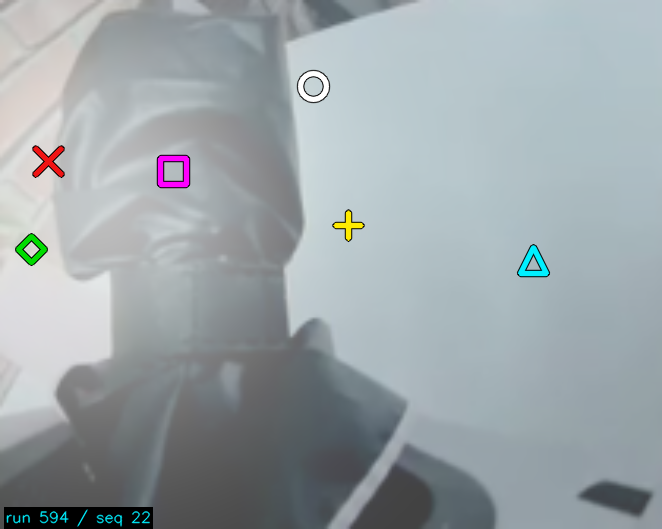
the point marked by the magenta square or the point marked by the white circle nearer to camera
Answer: The point marked by the magenta square.
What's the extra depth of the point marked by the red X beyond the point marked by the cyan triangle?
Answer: 0.069 m.
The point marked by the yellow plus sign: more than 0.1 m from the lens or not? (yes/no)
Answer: Yes.
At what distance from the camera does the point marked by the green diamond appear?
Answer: 0.256 m.
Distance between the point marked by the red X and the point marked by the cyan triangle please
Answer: 0.400 m.
